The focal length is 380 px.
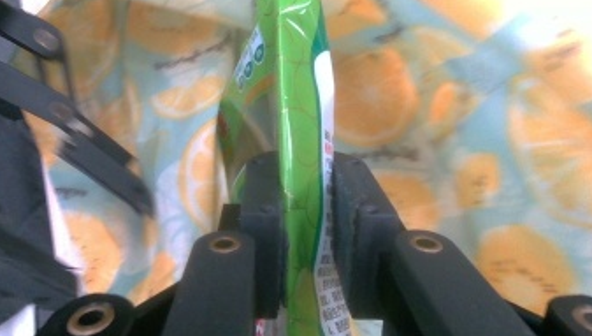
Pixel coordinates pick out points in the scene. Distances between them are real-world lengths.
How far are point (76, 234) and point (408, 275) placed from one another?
0.161 m

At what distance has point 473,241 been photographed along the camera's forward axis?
0.174m

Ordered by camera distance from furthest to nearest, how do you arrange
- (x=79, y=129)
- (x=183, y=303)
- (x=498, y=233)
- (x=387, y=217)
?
1. (x=498, y=233)
2. (x=79, y=129)
3. (x=387, y=217)
4. (x=183, y=303)

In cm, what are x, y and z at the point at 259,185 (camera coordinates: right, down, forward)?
(-0.8, 0.4, 8.5)

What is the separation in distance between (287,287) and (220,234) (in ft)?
0.072

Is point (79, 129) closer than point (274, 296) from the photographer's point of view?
No

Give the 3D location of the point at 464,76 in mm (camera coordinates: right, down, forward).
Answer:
(80, -44, 187)

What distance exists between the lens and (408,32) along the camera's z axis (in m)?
0.195

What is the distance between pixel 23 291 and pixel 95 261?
0.151 ft

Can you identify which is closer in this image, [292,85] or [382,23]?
[292,85]

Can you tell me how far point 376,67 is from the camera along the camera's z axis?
192 millimetres

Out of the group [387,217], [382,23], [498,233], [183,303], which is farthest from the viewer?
[382,23]

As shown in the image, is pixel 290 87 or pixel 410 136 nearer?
pixel 290 87

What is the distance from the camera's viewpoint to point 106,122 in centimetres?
17.8

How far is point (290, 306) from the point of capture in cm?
8.4

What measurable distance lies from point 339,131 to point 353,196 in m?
0.115

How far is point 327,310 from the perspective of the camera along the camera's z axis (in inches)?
3.46

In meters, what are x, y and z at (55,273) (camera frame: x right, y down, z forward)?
(-0.088, 0.039, 0.134)

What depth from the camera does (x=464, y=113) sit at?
0.607ft

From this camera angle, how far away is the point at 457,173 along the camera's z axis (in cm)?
18.1

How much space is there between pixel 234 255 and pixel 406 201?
5.17 inches

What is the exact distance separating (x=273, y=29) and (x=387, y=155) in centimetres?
11.1

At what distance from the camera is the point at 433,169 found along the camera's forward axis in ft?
0.601
